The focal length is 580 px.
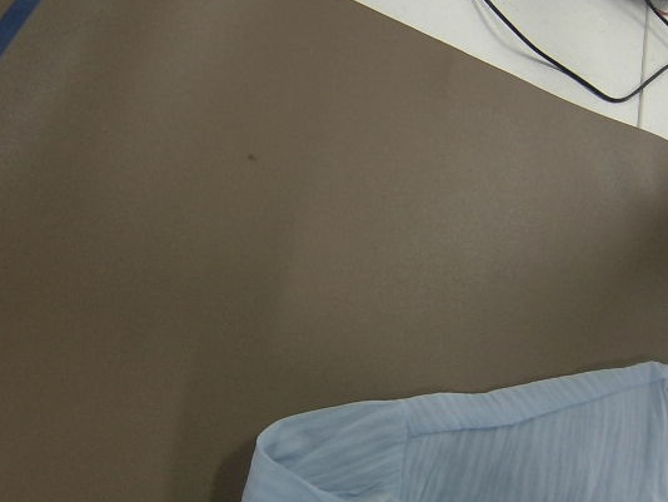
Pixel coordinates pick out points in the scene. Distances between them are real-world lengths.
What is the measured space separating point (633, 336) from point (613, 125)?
12.4 centimetres

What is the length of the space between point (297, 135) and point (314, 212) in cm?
4.0

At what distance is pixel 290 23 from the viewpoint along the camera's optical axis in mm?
299

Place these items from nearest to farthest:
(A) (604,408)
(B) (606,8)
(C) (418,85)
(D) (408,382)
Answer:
1. (D) (408,382)
2. (A) (604,408)
3. (C) (418,85)
4. (B) (606,8)

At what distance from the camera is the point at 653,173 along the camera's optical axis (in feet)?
1.09

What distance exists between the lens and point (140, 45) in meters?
0.27

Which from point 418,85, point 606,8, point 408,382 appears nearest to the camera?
point 408,382

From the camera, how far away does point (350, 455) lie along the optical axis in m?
0.23

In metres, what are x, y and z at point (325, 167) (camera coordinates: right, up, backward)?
(-0.004, 0.040, -0.276)

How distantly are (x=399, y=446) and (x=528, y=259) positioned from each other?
4.51 inches

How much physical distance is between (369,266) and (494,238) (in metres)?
0.07

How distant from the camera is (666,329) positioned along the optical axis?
0.30 meters

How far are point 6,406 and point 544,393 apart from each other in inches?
8.67

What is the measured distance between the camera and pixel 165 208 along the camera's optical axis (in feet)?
0.81

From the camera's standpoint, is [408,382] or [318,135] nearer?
[408,382]

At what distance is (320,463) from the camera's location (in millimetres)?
228

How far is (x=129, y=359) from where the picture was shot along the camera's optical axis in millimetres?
222

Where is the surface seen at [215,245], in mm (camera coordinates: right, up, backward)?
(-50, 2, -247)

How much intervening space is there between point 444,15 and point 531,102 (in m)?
0.19

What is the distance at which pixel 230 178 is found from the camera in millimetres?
260

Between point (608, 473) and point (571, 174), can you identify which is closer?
point (608, 473)

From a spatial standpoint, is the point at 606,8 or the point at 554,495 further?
the point at 606,8

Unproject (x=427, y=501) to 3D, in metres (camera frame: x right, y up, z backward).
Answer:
(0.037, -0.100, -0.235)
